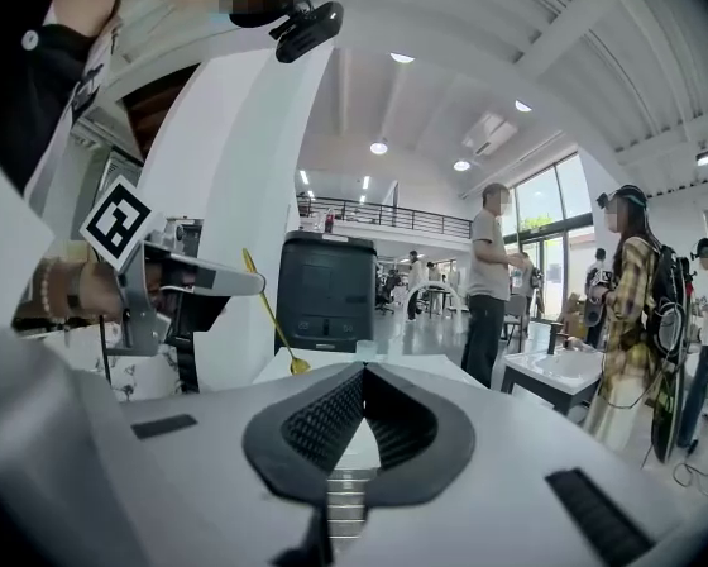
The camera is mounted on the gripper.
pixel x=401, y=134 depth (from camera)	14.9 feet.
far object pixel x=388, y=190 vs pixel x=390, y=342	Pixel x=388, y=190.
pixel x=388, y=190 distance from pixel x=484, y=289	19.9 feet.
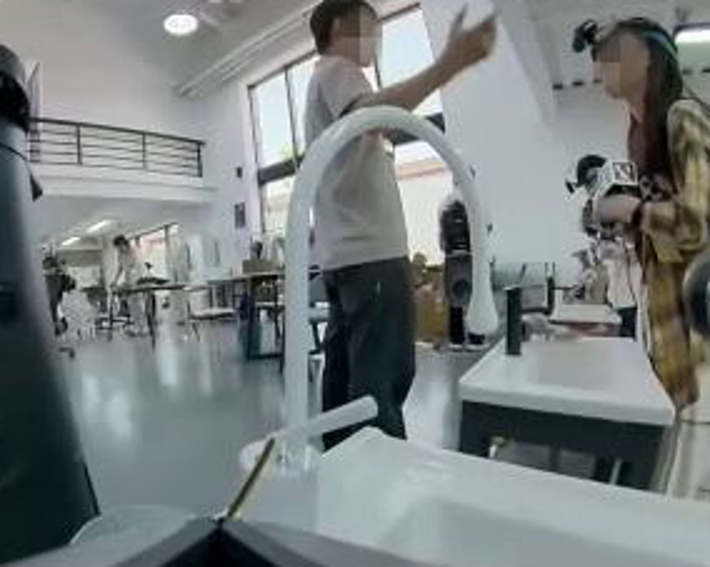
pixel x=283, y=171 depth (from camera)	19.4 feet.
far object pixel x=51, y=68 vs pixel x=61, y=520	Pixel x=51, y=68.
pixel x=61, y=520 distance from pixel x=296, y=298	1.5 feet.
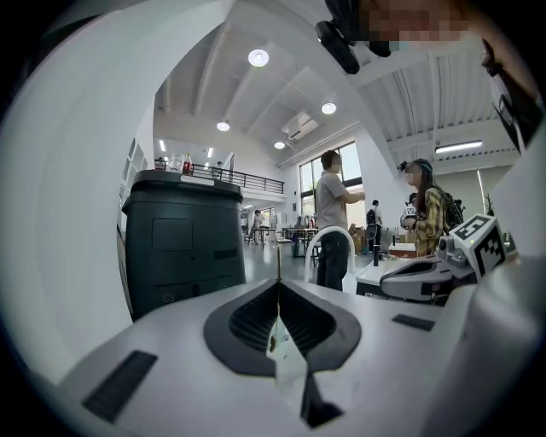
pixel x=244, y=215 depth (from camera)	19.1 feet.
far object pixel x=287, y=253 vs pixel x=246, y=183	Pixel x=246, y=183.
pixel x=246, y=183 distance from pixel x=218, y=267	18.3 feet.
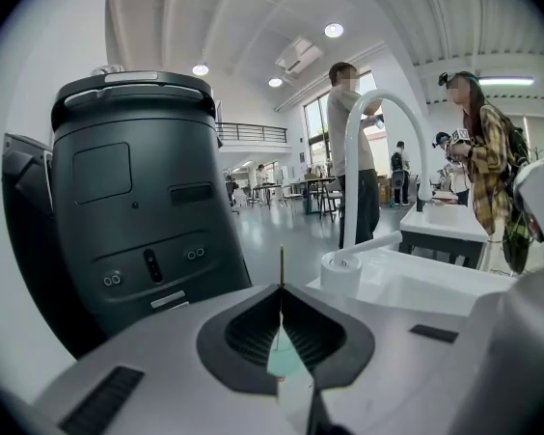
pixel x=407, y=205 depth (from camera)	9.1 feet.
far object pixel x=354, y=120 vs pixel x=238, y=204	Pixel x=238, y=204.
pixel x=407, y=205 distance from pixel x=238, y=204	16.9 feet.
